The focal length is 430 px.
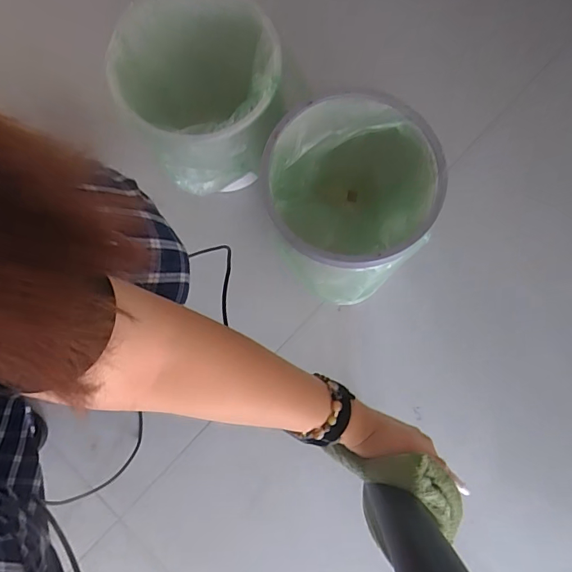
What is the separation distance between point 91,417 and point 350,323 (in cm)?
44.4

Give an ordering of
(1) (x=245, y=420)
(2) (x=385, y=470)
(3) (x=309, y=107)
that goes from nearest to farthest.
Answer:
1. (1) (x=245, y=420)
2. (2) (x=385, y=470)
3. (3) (x=309, y=107)

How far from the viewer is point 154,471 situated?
67.9 cm

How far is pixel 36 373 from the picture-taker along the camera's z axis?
17.7 cm

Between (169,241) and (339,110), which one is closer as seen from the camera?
(169,241)

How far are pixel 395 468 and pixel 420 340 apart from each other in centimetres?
31.4

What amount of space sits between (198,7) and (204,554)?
0.774m

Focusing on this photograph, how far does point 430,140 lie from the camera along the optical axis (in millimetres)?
493

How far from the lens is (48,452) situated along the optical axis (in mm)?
692

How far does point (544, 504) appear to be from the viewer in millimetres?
668

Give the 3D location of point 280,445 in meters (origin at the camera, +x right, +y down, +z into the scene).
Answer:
(-0.008, 0.251, 0.684)

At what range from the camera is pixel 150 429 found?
2.245 feet

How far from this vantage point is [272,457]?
0.686m

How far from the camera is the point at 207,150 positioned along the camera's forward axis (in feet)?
1.759

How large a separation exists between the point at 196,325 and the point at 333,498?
484 mm

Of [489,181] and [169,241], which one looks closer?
[169,241]

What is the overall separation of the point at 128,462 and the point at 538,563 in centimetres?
64.2

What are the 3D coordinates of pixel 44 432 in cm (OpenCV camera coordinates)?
(-38.5, 23.3, 69.3)

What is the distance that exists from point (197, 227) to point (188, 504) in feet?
1.440

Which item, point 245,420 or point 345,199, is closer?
point 245,420

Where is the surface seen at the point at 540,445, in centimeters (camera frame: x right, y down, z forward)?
(39.1, 24.6, 66.8)

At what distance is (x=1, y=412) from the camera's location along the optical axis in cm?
62.4

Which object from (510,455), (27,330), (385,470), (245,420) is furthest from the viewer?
(510,455)
